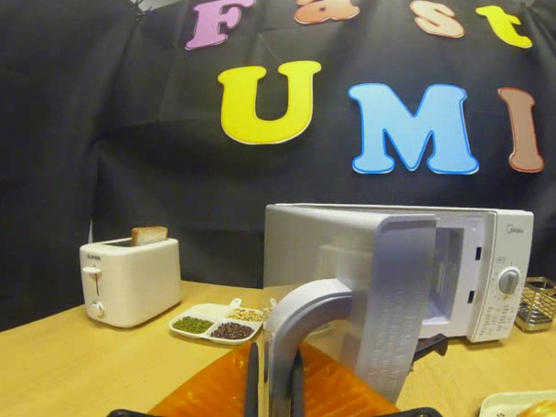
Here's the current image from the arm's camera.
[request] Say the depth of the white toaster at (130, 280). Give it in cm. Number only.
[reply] 44.7
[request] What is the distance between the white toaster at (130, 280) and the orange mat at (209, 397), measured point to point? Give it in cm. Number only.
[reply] 43.2
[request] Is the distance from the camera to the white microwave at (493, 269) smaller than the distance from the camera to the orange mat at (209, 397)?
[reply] no
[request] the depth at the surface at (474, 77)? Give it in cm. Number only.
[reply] 66.7
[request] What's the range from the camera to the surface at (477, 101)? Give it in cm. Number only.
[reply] 66.3
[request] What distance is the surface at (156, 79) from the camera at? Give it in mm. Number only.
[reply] 902
